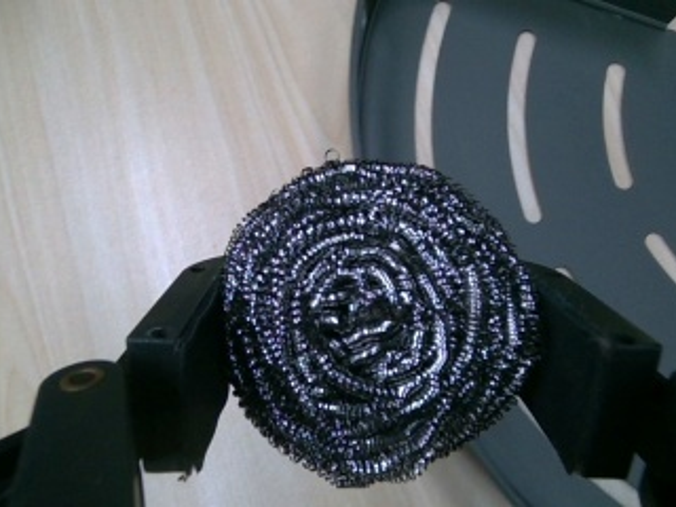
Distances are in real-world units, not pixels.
The vector from point 529,142 to point 87,265 has a length of 205 millimetres.
Along the camera's viewing axis, point 87,265 is 205 millimetres out.
The distance between the camera and point 237,155 comes out to 209 millimetres.
Measured point to point, point 62,151 and point 28,121 are 25 millimetres apart.
From point 472,284 to point 237,155 it is 156 millimetres.
